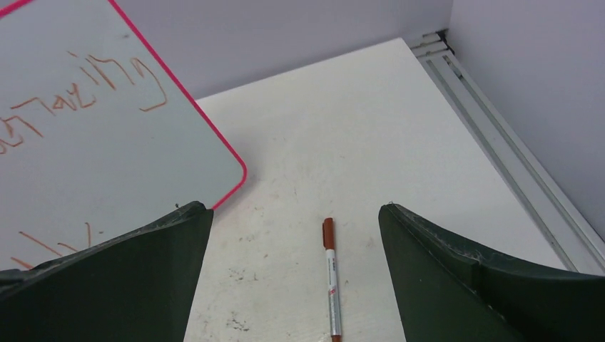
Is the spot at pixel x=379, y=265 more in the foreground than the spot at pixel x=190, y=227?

Nope.

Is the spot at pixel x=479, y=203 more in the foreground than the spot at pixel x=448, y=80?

Yep.

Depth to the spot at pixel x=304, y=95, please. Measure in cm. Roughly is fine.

56 cm.

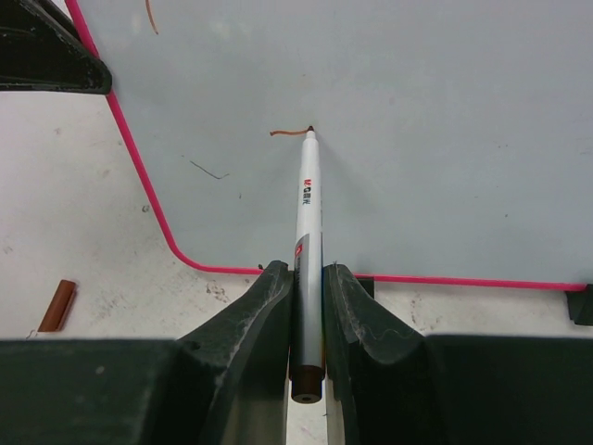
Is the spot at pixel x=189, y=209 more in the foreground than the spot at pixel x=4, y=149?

Yep.

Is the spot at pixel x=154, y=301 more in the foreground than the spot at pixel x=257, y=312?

Nope.

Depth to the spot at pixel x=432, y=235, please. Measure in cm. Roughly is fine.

24 cm.

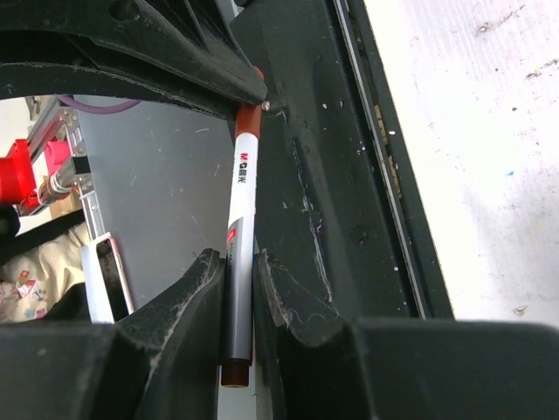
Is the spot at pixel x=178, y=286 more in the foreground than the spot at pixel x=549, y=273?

Yep.

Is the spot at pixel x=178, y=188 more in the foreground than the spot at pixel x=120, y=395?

Nope.

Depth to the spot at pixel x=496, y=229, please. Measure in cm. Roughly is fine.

23 cm.

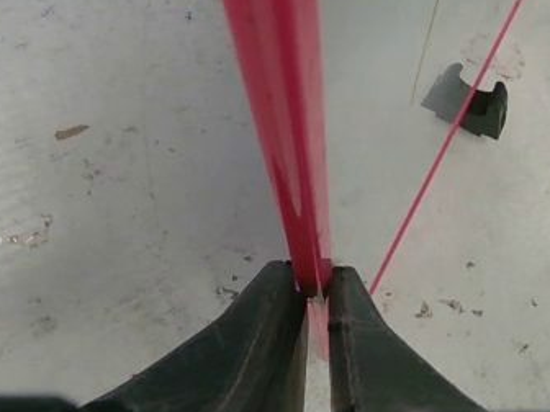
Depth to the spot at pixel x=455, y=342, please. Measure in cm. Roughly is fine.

32 cm.

